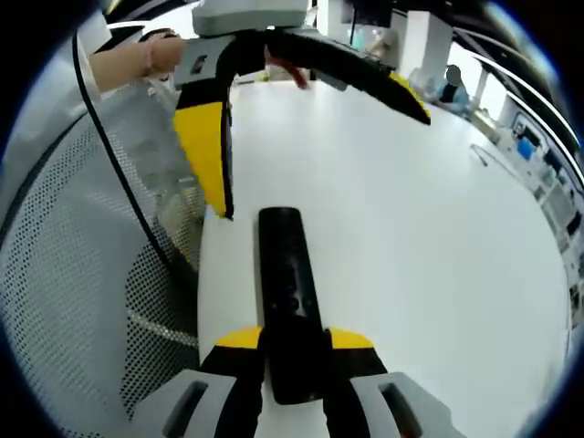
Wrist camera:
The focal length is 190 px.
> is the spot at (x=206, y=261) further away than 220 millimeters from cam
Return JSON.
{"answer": false}
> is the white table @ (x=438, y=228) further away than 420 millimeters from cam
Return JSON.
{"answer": false}
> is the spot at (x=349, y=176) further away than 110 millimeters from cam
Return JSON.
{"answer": true}
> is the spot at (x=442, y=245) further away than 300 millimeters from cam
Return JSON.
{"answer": false}
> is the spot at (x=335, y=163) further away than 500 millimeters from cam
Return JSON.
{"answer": false}
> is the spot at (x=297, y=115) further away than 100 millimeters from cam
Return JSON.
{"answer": true}
